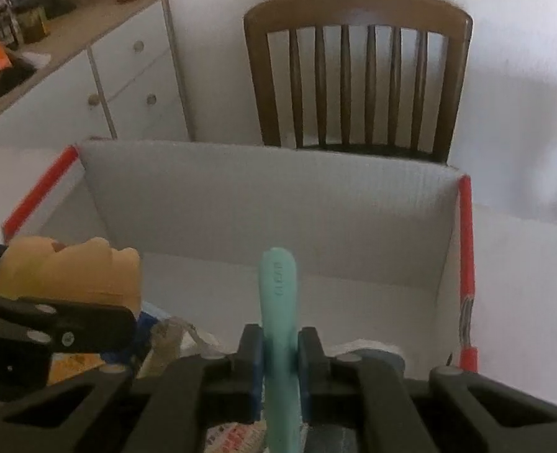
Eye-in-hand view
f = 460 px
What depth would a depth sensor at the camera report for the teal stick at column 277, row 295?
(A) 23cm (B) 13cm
(B) 13cm
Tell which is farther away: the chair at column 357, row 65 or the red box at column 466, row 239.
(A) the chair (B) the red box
(A) the chair
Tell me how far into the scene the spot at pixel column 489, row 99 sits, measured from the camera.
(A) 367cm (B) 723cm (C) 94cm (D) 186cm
(C) 94cm
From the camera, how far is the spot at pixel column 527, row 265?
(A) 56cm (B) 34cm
(B) 34cm
